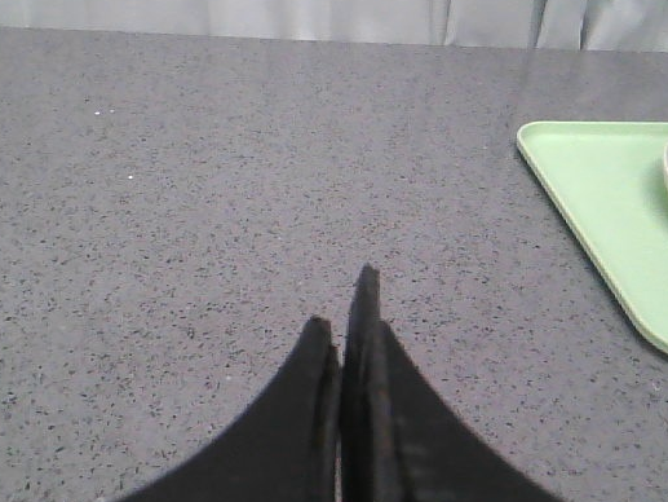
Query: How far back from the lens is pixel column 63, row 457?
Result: 287 millimetres
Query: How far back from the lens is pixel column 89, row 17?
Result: 655 millimetres
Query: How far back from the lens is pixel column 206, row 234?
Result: 412 millimetres
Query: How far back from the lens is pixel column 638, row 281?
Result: 400 millimetres
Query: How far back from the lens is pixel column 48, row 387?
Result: 314 millimetres
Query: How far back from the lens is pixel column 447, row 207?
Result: 455 millimetres
